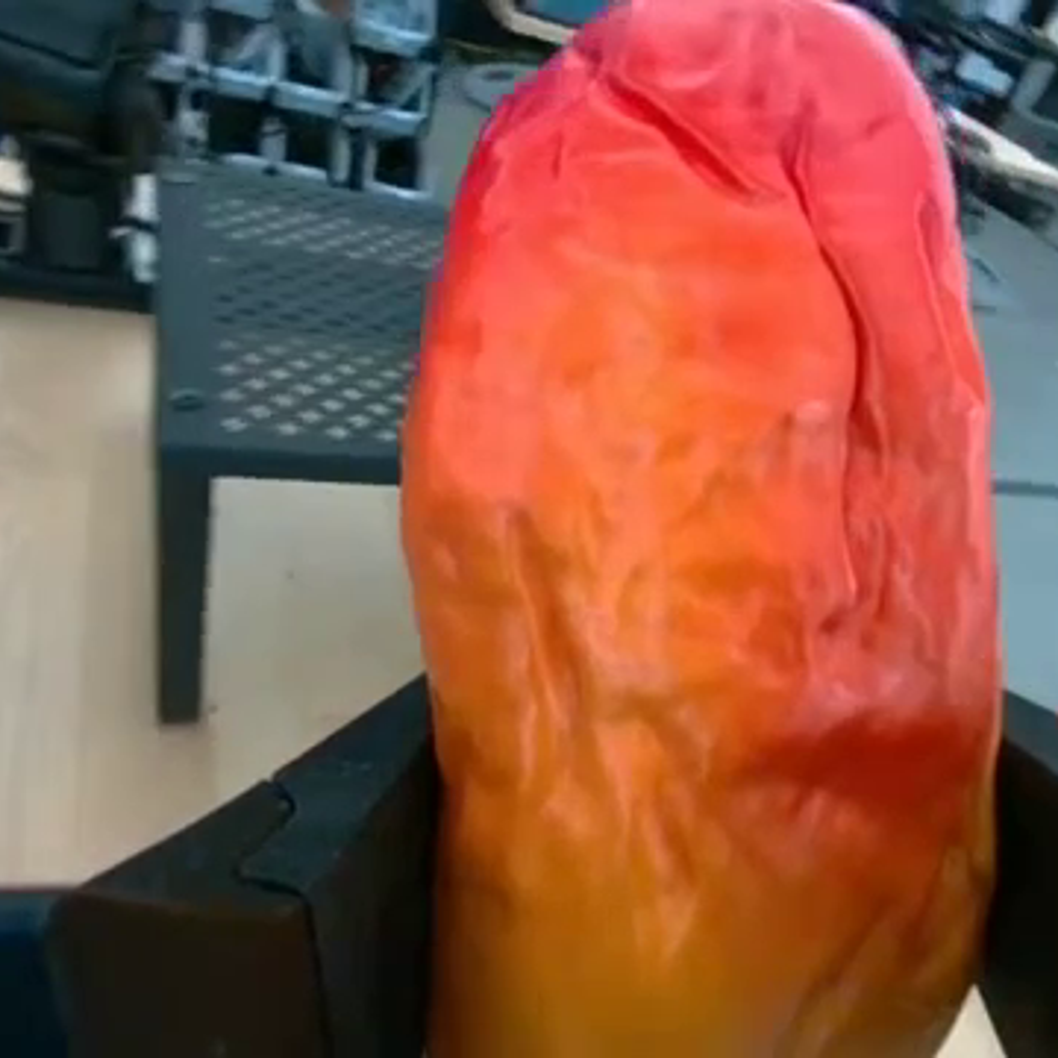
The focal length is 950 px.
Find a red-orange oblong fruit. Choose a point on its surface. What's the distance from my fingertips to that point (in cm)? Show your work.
Where the fingertips would meet: pixel (681, 695), depth ≈ 10.9 cm
Red-orange oblong fruit: pixel (697, 545), depth ≈ 7.1 cm
Forward = object depth − fingertip depth = 7.1 − 10.9 = -3.8 cm
Right of the fingertips ≈ -0.2 cm
Down from the fingertips ≈ -1.8 cm
Total distance = √(forward² + right² + down²) = √((-3.8)² + (-0.2)² + (-1.8)²) = 4.2 cm
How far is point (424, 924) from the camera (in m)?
0.083
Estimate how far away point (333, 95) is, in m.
2.020
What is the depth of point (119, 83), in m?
0.480
